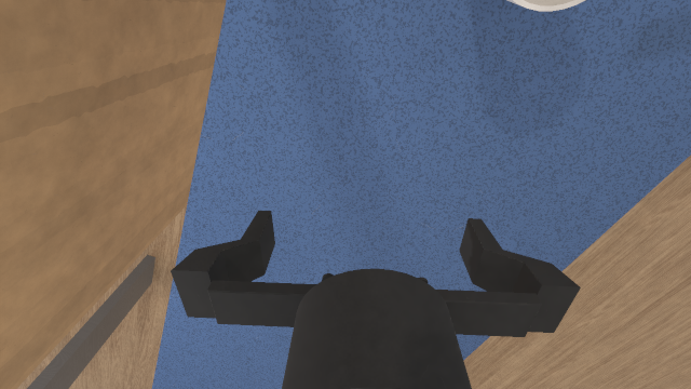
Camera view: the surface at (x=603, y=93) left or right of the gripper?

Right

does the gripper need to shift left to line up with the surface at (x=551, y=185)
Reply YES or NO.

NO

Relative to the gripper, where exactly is the surface at (x=259, y=78): left/right, above/below, ahead/behind?

Left by 11.2 cm, up by 3.5 cm and forward by 21.6 cm

Robot self-check: advance 8 cm in gripper direction; still short of the surface at (x=551, y=185)? Reply YES or NO.

YES

In the picture from the camera on the wrist, what's the up/down difference between the surface at (x=603, y=93) and the gripper's direction line?

Up by 2.5 cm

gripper pushed 12 cm where it points... still short of the surface at (x=603, y=93)? Reply YES or NO.

YES

